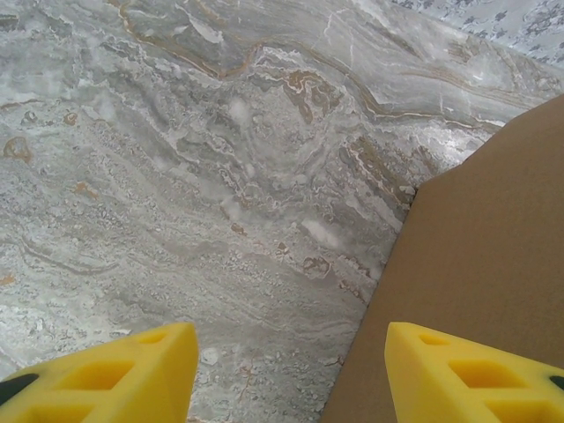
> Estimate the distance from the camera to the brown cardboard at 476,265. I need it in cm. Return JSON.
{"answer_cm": 18.6}
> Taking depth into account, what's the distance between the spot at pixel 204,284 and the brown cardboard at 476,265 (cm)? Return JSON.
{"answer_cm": 16.0}
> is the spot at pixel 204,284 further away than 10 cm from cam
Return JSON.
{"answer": true}
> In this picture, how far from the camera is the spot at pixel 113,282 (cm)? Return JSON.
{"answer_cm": 20.3}
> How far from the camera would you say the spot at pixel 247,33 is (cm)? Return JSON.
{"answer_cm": 28.1}
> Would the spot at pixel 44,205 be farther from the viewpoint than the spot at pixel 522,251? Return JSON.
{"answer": true}
